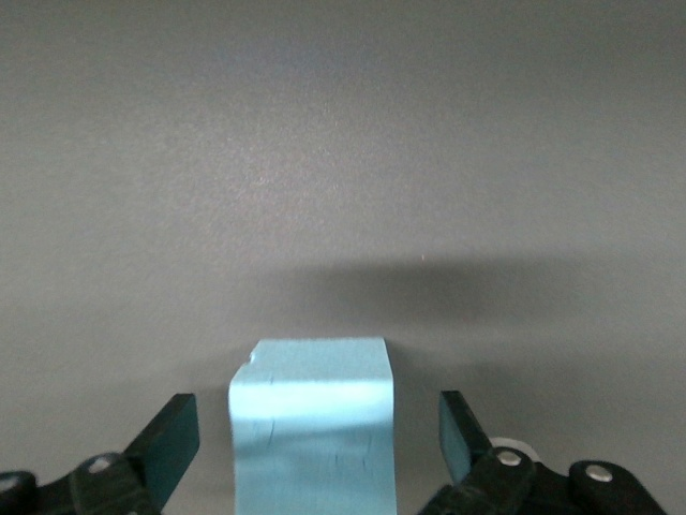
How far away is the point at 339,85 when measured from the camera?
18.8 centimetres

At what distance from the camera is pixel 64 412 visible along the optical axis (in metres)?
0.198

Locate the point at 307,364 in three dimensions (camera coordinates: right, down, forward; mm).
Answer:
(-15, 39, 159)

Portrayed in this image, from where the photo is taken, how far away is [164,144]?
0.190m

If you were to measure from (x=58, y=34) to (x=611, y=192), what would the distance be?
26.3 cm

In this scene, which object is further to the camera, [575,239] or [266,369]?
[575,239]

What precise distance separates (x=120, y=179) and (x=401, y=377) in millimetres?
160

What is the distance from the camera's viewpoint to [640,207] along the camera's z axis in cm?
18.9

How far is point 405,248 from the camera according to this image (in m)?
0.191

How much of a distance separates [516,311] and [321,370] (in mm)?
99

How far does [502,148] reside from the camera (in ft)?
0.618

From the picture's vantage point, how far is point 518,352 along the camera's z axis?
19.3cm

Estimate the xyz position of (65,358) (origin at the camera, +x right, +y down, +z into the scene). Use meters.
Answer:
(-0.134, 0.046, 0.197)

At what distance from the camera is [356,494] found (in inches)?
5.45

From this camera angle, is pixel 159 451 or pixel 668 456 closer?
pixel 159 451

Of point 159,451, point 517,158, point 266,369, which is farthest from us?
point 517,158

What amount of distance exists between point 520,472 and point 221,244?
14.9 centimetres

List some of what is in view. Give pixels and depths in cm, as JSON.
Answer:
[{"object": "blue block", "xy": [313, 424], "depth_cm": 13.8}]
